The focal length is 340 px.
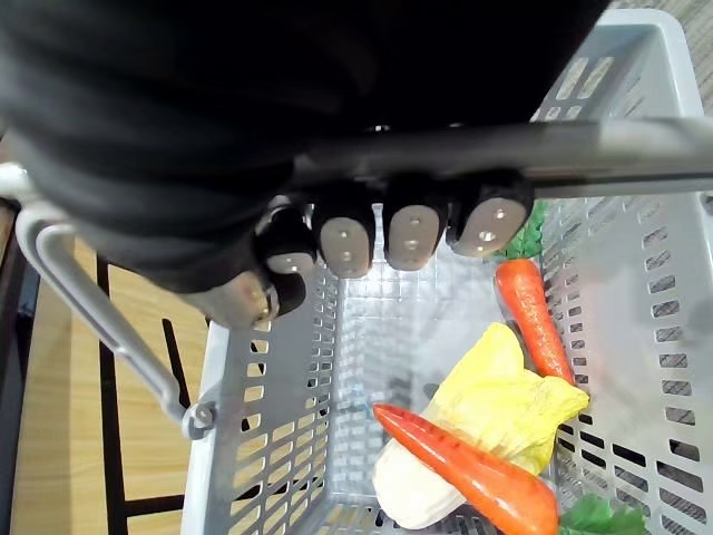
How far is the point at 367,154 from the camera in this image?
0.07m

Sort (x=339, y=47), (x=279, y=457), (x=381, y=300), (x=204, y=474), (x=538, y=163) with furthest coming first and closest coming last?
(x=381, y=300), (x=279, y=457), (x=204, y=474), (x=538, y=163), (x=339, y=47)

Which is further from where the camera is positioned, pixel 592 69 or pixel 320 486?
pixel 320 486

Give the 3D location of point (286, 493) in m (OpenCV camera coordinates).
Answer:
(-0.047, 0.163, 0.259)

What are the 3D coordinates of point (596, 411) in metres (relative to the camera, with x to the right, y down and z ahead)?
(0.179, 0.095, 0.243)

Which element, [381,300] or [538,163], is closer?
[538,163]

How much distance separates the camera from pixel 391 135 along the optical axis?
7.4 cm

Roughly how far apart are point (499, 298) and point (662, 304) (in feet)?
0.54

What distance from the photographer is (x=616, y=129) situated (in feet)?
0.23

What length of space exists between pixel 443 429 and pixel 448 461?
37 mm

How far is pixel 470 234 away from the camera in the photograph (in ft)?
0.28

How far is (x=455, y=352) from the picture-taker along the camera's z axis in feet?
1.08

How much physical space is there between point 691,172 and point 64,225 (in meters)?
0.16

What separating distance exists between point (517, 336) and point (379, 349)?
0.13m

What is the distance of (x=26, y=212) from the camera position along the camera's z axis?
92 millimetres

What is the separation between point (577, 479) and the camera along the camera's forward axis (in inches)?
10.07

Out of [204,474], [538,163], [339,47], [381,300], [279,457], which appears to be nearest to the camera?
[339,47]

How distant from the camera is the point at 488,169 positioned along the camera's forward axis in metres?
0.07

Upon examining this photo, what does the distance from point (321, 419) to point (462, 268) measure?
20.0 cm

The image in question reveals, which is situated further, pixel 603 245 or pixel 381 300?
pixel 381 300

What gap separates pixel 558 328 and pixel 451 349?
93 mm

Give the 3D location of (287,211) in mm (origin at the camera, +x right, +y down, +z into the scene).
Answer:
(-16, -18, 89)

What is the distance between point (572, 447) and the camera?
271mm
